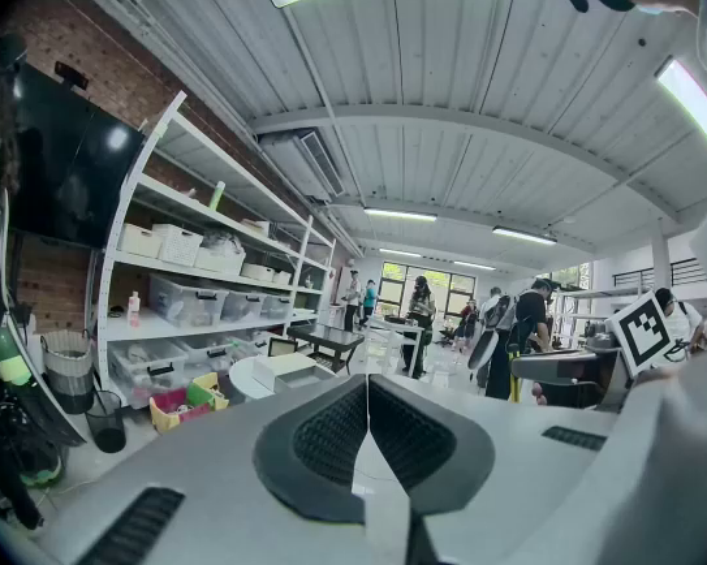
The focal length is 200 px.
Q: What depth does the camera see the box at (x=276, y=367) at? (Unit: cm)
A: 73 centimetres
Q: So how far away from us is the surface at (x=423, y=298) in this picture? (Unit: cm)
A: 302 centimetres
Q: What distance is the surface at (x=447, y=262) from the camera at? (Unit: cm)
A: 509 centimetres
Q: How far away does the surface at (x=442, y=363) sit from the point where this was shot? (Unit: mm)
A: 3621 millimetres
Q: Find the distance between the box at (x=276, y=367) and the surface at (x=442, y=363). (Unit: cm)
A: 381 centimetres
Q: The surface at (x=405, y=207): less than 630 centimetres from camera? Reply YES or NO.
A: YES
